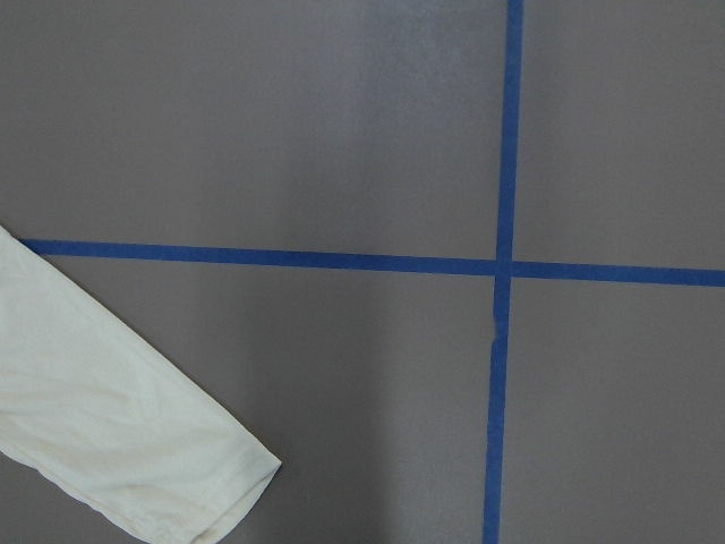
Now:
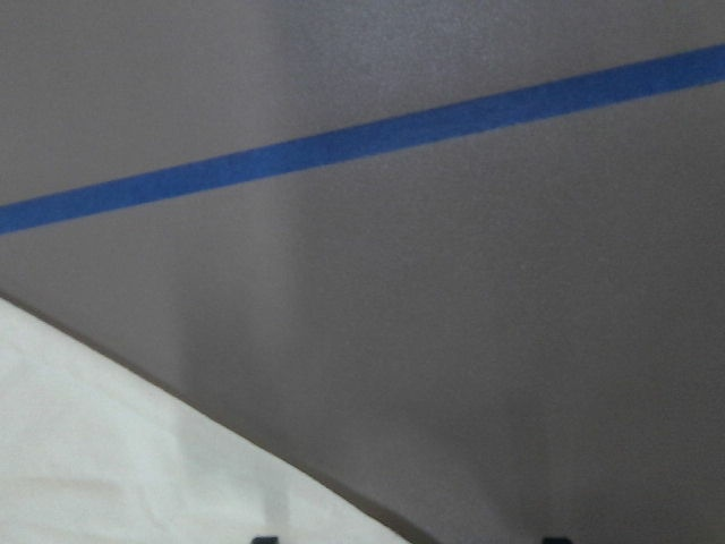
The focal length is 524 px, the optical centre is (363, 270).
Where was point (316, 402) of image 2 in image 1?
[237, 376]
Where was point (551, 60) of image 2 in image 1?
[377, 244]
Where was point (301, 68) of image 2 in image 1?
[264, 215]
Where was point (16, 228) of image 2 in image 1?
[98, 255]
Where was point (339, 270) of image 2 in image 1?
[261, 316]
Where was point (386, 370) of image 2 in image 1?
[273, 367]
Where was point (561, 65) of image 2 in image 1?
[381, 247]
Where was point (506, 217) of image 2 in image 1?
[343, 309]
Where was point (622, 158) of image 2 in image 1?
[397, 295]
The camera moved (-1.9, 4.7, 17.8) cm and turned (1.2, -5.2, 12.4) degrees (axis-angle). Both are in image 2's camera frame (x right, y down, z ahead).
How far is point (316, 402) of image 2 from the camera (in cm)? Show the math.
Match in image 1: (237, 376)
Lens distortion: small
With the camera's turn undone = (237, 376) rotated by (-1.2, 5.2, -12.4) degrees = (312, 405)
Parallax in x = 312 − 316 = -4 px, too small to triangulate
Depth by eye ≈ 16.4 cm
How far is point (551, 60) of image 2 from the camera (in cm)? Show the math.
Match in image 1: (377, 244)
Lens distortion: small
With the camera's turn undone = (377, 244) rotated by (-1.2, 5.2, -12.4) degrees = (420, 247)
Parallax in y = 247 − 60 = 187 px
Pixels from centre = 247 − 270 = -23 px
Depth = (focal length × move down − pixels from centre × move ahead) ÷ parallax = (524 × 4.7 − (-23) × 17.8) ÷ 187 = (2462.8 − (-409.4)) ÷ 187 = 2872.2 ÷ 187 = 15.4 cm
